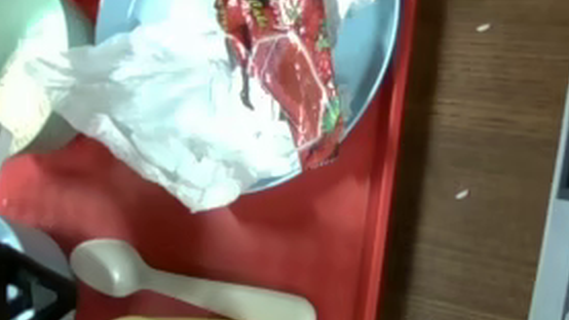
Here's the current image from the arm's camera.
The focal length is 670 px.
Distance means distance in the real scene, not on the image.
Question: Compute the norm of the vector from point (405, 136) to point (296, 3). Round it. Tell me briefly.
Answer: Straight-line distance, point (405, 136) to point (296, 3): 3 inches.

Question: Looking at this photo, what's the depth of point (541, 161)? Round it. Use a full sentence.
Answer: In this image, the depth of point (541, 161) is roughly 12 inches.

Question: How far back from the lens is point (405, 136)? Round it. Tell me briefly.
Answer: In camera coordinates, point (405, 136) has a depth of 13 inches.

